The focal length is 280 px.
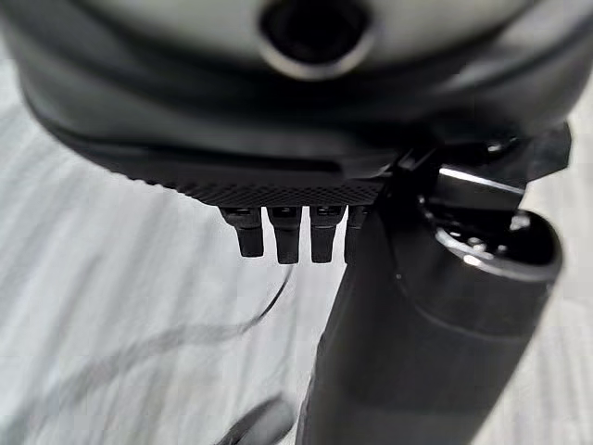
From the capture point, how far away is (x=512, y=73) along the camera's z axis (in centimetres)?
4.7

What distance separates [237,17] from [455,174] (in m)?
0.05

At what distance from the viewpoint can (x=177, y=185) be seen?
0.08m

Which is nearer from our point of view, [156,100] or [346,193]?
[156,100]

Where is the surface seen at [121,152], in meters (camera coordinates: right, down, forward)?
(-0.041, -0.018, 0.061)

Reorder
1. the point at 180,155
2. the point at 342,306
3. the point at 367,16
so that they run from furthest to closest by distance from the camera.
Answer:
1. the point at 342,306
2. the point at 180,155
3. the point at 367,16

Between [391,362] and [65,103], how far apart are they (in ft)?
0.30

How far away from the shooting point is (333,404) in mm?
86

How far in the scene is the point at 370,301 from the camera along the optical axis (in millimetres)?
71

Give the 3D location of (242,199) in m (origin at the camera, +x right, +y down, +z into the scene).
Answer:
(-0.022, -0.011, 0.092)

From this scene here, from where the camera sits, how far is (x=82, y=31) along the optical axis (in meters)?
0.04

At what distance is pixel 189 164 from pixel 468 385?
8.2 cm

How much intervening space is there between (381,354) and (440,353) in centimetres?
1.4

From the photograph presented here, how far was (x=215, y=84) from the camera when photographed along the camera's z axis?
47 mm

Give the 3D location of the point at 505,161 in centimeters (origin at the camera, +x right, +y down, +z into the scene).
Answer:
(4.2, -1.5, 6.1)

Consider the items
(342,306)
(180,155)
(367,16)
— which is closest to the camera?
(367,16)

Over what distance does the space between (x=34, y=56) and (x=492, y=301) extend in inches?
3.69

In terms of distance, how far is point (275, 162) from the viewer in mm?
63

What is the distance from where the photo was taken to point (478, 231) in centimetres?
6.1

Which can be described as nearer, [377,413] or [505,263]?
[505,263]

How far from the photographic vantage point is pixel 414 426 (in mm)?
76

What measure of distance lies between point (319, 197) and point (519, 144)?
0.05m

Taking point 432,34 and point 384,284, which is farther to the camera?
point 384,284
